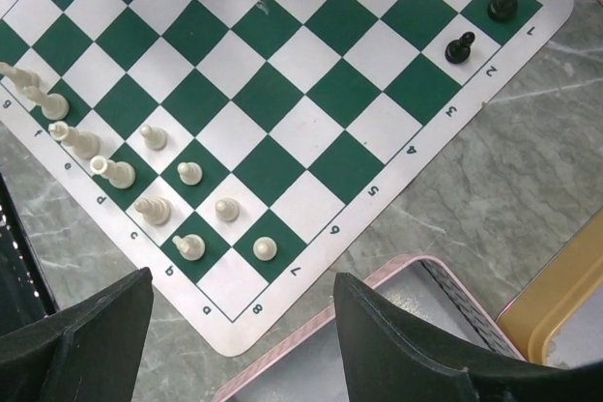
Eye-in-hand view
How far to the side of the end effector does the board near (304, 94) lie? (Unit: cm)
3.8 cm right
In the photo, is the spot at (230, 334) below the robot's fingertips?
yes
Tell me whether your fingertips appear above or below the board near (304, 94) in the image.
below
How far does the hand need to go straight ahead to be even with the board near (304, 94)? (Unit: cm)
17.9 cm
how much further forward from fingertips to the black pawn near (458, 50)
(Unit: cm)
18.3 cm
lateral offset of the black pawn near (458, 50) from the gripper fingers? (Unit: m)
0.136 m right
